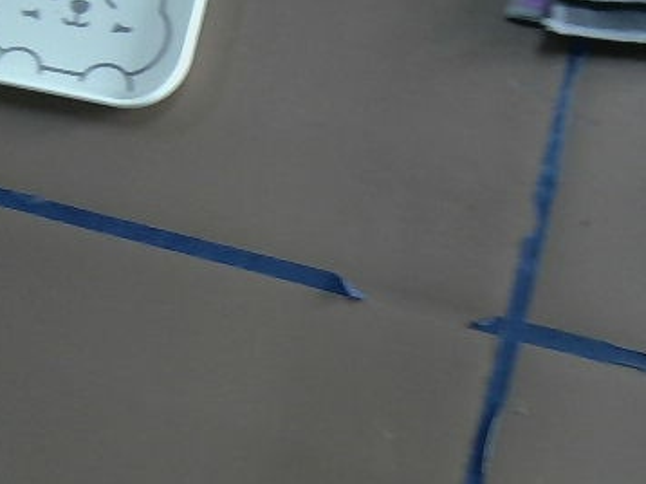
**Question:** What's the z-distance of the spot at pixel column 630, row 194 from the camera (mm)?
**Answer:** 392 millimetres

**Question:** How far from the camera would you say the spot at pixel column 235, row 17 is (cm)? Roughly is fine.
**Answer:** 45 centimetres

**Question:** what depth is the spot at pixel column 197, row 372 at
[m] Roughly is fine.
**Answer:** 0.43 metres

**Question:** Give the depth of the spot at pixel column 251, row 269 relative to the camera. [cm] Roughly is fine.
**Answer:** 43 centimetres

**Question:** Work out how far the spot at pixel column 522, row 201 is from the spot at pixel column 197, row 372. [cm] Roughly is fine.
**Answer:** 18 centimetres

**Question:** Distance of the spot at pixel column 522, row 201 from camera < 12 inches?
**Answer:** No

